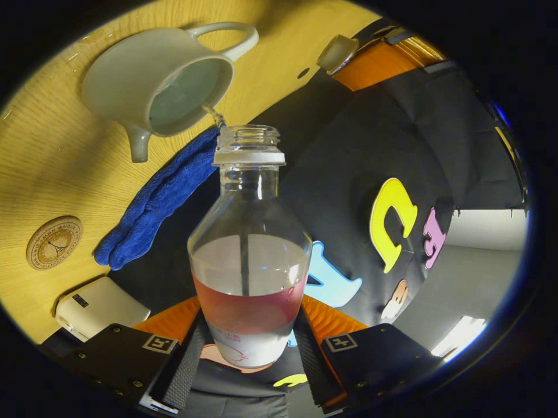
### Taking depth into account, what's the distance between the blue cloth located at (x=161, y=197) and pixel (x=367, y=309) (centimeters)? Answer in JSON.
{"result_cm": 82.1}

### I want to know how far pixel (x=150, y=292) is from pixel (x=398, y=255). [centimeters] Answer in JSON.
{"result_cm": 84.2}

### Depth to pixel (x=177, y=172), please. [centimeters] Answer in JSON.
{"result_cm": 25.6}

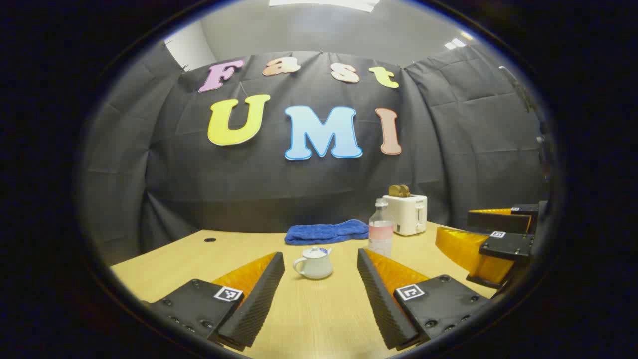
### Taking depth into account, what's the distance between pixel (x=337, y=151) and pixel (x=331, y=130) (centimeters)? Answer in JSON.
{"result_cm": 12.7}

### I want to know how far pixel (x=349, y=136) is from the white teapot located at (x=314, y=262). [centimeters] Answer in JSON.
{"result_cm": 66.4}

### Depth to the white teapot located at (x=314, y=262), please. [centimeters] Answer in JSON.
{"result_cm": 31.8}

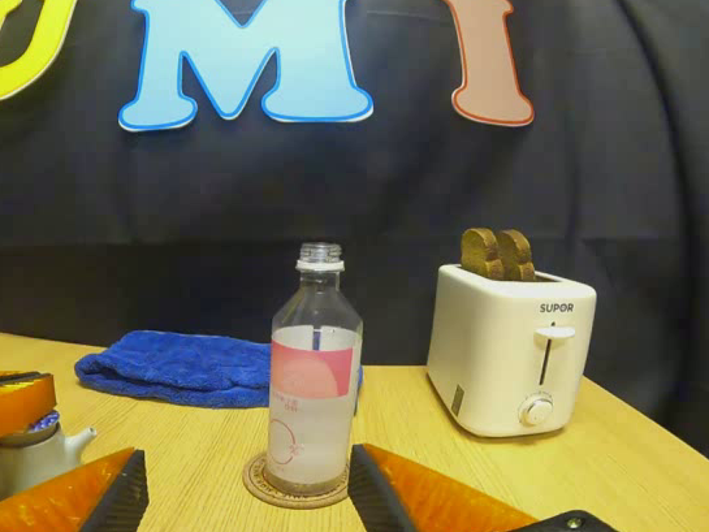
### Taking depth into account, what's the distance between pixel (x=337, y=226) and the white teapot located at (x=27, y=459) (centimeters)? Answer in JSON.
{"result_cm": 45.2}

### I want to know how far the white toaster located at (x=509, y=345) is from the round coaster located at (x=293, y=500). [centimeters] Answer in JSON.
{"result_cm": 21.8}

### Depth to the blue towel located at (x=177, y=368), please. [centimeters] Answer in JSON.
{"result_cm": 40.1}

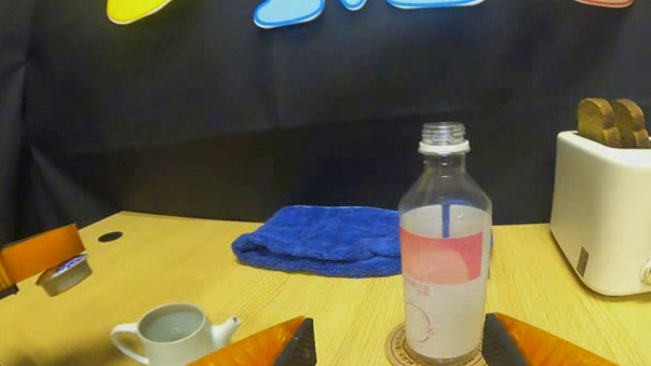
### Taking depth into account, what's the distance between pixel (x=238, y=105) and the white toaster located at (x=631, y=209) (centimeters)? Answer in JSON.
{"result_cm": 53.8}

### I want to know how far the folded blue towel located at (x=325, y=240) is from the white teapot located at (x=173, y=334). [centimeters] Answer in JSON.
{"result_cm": 23.5}

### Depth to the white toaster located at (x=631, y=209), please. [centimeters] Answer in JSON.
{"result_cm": 19.9}

